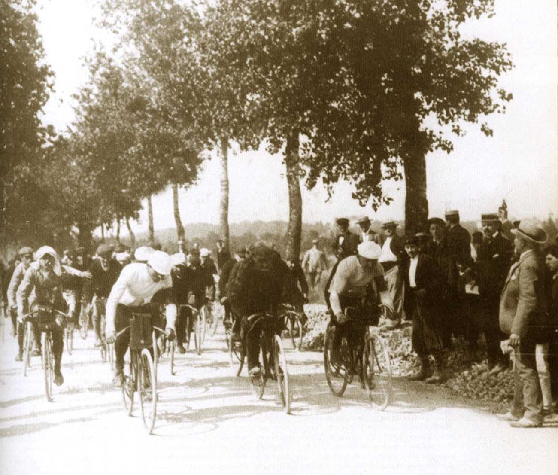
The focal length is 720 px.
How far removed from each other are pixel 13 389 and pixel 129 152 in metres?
2.97

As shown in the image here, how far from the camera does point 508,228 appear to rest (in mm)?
8578

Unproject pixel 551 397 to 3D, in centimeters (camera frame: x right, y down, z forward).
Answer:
(272, 160, 716)

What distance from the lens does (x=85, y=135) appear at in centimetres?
818

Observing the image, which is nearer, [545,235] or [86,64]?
[545,235]

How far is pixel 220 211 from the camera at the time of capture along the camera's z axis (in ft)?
30.3

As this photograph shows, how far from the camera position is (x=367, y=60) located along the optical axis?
380 inches

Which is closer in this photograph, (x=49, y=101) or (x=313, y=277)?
(x=49, y=101)

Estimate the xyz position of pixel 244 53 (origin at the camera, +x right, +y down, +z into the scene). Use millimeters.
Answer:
(-476, -2501, 9781)

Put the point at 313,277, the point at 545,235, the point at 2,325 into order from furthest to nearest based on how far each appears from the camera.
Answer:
the point at 313,277, the point at 2,325, the point at 545,235

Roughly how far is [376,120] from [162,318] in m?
4.13

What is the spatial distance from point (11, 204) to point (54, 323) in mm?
1875

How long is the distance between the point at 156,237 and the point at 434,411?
384cm

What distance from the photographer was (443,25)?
369 inches

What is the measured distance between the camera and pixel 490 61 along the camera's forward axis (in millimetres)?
8625

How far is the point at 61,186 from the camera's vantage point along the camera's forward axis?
7934 millimetres

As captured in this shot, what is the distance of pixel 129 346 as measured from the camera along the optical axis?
24.4 ft

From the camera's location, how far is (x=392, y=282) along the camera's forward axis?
11.1m

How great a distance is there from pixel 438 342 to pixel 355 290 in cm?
167

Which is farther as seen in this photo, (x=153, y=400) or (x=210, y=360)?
(x=210, y=360)

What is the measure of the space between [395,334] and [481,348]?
170cm

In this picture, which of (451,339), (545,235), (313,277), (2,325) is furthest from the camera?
(313,277)

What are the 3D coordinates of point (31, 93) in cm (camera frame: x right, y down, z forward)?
(-252, -147, 733)
